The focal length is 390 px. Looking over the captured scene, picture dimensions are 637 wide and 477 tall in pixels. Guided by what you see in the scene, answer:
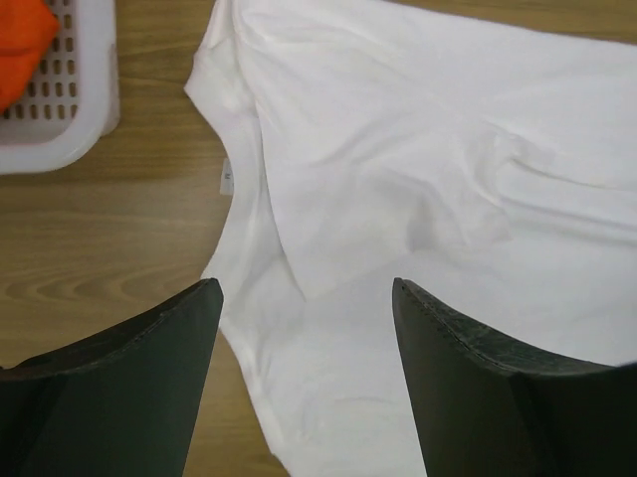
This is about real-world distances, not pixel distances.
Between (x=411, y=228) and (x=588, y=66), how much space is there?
191 mm

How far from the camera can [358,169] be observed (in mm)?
301

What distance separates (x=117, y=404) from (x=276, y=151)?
9.52 inches

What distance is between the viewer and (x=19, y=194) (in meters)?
0.288

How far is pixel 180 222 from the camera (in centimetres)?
29.8

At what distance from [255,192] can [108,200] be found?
11.0cm

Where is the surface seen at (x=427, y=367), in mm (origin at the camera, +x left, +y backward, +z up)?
(-29, -106, -34)

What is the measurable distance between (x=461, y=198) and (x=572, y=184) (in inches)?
3.70

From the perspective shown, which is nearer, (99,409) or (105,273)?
(99,409)

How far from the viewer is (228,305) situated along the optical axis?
12.01 inches

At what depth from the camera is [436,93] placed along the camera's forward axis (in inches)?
11.78

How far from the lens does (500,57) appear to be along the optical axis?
0.300m

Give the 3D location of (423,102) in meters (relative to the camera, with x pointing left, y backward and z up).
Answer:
(-0.079, -0.299, 0.109)

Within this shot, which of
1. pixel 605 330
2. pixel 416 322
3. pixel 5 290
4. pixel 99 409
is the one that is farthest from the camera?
pixel 605 330

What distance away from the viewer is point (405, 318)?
13.2 cm

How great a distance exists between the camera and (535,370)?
61mm

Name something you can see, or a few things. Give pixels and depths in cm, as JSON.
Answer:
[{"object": "tiny tag", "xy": [227, 178], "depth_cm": 29.7}]

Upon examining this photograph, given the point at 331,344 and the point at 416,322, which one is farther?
the point at 331,344
